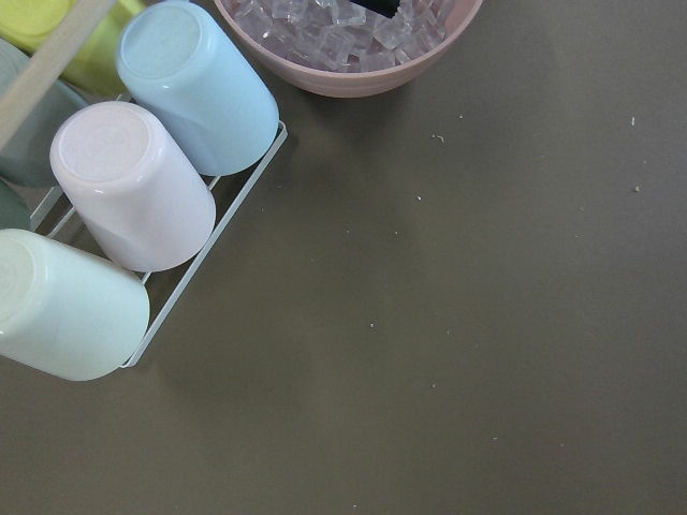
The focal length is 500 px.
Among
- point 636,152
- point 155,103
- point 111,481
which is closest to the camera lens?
point 155,103

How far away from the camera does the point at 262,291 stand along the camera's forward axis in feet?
1.318

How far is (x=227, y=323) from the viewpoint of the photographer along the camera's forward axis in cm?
39.7

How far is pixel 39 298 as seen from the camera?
0.780ft

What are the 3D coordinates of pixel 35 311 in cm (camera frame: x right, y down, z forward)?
(-14.7, 2.5, 23.8)

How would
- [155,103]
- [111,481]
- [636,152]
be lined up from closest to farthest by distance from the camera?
1. [155,103]
2. [111,481]
3. [636,152]

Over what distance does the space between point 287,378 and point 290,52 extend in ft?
0.823

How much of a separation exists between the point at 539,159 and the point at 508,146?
28 millimetres

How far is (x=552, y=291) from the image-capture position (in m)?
0.404

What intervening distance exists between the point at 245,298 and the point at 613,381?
0.979ft

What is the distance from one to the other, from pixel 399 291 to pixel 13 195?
0.915 feet

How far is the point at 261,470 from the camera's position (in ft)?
1.245

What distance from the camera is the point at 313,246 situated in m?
0.408

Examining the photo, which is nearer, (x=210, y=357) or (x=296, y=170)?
(x=210, y=357)

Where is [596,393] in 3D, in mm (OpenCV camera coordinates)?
(198, 104, 391)

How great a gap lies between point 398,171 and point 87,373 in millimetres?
273

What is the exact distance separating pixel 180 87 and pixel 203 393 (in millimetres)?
233

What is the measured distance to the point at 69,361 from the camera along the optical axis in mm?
272

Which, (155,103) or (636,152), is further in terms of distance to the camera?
(636,152)

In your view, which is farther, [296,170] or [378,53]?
[296,170]

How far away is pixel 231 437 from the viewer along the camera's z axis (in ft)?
1.257

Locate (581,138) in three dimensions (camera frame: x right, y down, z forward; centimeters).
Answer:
(20.2, -10.4, 42.5)

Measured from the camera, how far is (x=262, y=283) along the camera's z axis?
40.3 centimetres
